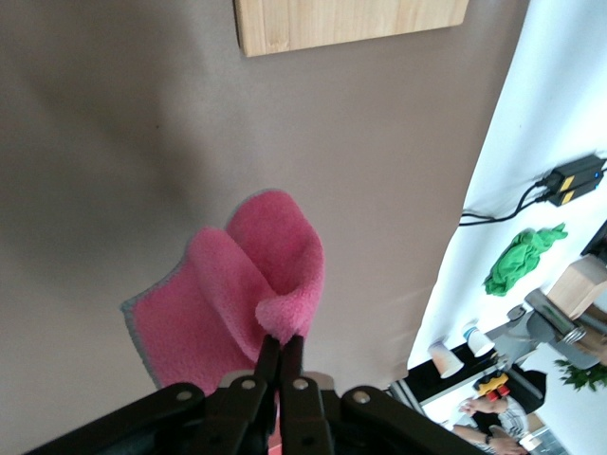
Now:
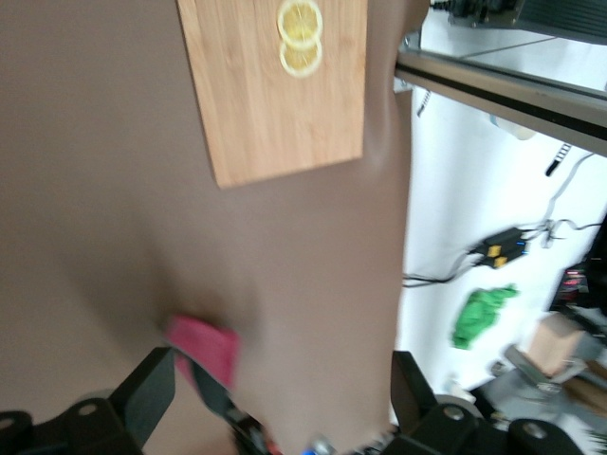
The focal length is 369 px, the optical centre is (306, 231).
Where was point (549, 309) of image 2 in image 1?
[586, 252]
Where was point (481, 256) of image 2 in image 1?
[545, 190]
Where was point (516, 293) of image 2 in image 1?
[564, 235]
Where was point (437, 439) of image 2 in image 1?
on the gripper
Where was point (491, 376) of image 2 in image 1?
[508, 321]
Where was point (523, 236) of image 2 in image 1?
[602, 166]
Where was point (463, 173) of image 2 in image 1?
[568, 73]
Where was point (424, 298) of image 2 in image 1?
[471, 239]
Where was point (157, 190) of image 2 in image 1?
[145, 51]
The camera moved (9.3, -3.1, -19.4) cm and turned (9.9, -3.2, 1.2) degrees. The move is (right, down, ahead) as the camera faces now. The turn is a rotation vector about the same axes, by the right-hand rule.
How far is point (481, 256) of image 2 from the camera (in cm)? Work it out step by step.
In image 1: (545, 190)
Lens distortion: small
Without the rotation = (545, 190) rotated by (-9.9, 3.2, -1.2) degrees = (574, 248)
Parallax in x = 574 - 481 = 93 px
Pixels from centre = 574 - 306 = 268 px
Depth = (focal length * move right - pixels from centre * move ahead) / parallax = (369 * 9.3 - 268 * (-19.4)) / 93 = (3431.7 - (-5199.2)) / 93 = 8630.9 / 93 = 92.8 cm
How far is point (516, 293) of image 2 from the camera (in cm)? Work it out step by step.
In image 1: (564, 235)
Lens distortion: small
Without the rotation = (564, 235) rotated by (-9.9, 3.2, -1.2) degrees = (601, 295)
Parallax in x = 601 - 516 = 85 px
Pixels from centre = 601 - 306 = 295 px
Depth = (focal length * move right - pixels from centre * move ahead) / parallax = (369 * 9.3 - 295 * (-19.4)) / 85 = (3431.7 - (-5723)) / 85 = 9154.7 / 85 = 107.7 cm
